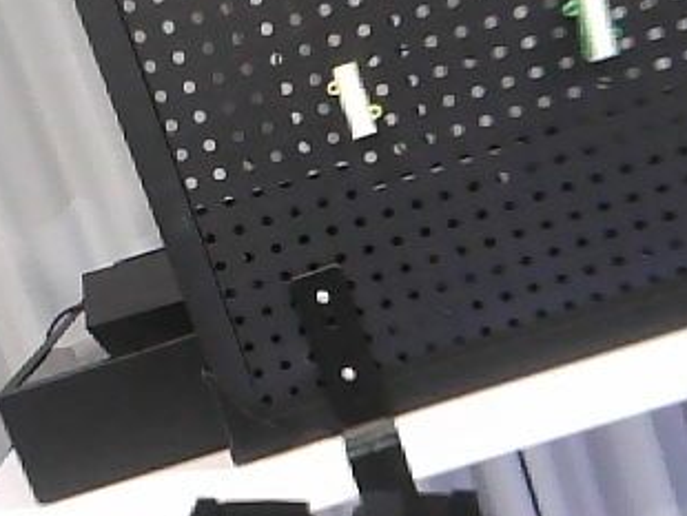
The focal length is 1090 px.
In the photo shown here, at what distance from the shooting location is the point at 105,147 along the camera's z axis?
128.4 cm

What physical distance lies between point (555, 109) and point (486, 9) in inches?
2.47

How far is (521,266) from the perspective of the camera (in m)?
0.591

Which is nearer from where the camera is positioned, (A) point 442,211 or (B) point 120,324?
(A) point 442,211

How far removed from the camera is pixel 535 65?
0.570m

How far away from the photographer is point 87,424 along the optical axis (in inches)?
24.87

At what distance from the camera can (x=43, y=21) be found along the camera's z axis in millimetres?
1262

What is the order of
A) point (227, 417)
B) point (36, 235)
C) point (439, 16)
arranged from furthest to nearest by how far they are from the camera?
1. point (36, 235)
2. point (227, 417)
3. point (439, 16)

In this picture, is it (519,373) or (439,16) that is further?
(519,373)

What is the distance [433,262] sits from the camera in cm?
59.0

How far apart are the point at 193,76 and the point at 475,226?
168 mm

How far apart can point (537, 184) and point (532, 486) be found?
2.657ft

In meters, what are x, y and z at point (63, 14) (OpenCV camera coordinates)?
(-0.318, -0.276, 1.250)

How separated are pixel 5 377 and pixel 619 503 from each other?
2.558 feet

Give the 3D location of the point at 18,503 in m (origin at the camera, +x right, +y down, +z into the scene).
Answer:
(-0.195, 0.148, 0.653)

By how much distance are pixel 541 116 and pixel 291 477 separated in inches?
9.22

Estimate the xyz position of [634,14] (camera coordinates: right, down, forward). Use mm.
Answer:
(149, -125, 568)

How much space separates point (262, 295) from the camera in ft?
1.927

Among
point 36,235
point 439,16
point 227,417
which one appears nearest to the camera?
point 439,16

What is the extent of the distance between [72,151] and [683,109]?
2.906ft

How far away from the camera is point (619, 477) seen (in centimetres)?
133.7

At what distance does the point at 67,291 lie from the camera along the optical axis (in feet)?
4.389

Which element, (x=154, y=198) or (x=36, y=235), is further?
(x=36, y=235)
